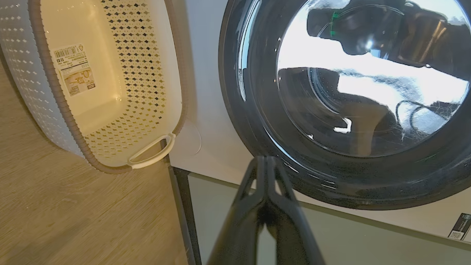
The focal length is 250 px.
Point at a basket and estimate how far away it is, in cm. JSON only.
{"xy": [84, 21], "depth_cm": 43.7}
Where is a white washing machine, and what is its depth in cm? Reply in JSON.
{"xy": [377, 55], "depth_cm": 41.3}
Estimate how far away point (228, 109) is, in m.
0.493
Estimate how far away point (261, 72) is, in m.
0.455
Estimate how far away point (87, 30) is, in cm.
44.4
